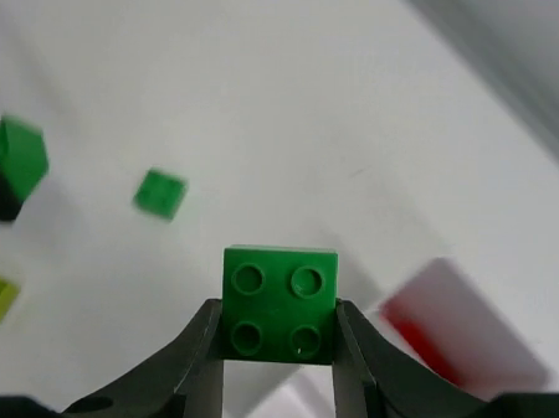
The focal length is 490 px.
- What's the camera depth reading for the spot at pixel column 365, row 115?
- 46.6 centimeters
- What's the camera depth reading for the spot at pixel column 47, row 230?
- 39.0 centimeters
- What's the camera depth reading for the spot at pixel column 481, row 336?
- 29.0 centimeters
- What's the camera depth reading for the spot at pixel column 98, row 377?
- 35.1 centimeters
- What's the camera depth reading for the spot at pixel column 461, row 68?
- 50.3 centimeters
